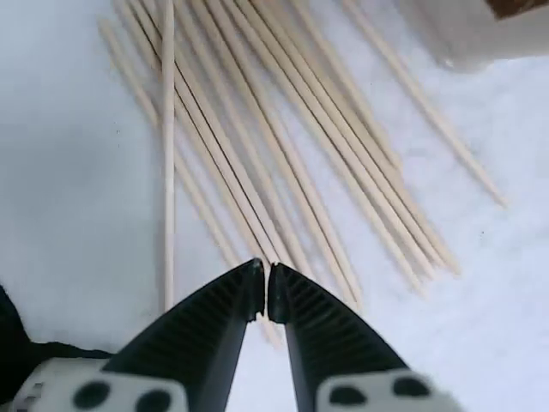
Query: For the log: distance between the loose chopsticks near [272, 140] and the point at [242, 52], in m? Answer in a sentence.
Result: The straight-line distance between the loose chopsticks near [272, 140] and the point at [242, 52] is 0.050 m.
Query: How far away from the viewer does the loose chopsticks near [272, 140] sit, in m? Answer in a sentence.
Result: The distance from the camera to the loose chopsticks near [272, 140] is 0.225 m.
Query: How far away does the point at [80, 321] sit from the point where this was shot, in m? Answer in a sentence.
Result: The point at [80, 321] appears at a camera distance of 0.230 m.
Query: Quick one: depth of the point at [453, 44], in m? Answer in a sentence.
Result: The point at [453, 44] appears at a camera distance of 0.212 m.
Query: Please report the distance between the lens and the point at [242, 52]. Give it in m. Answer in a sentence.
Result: The scene depth at the point at [242, 52] is 0.212 m.
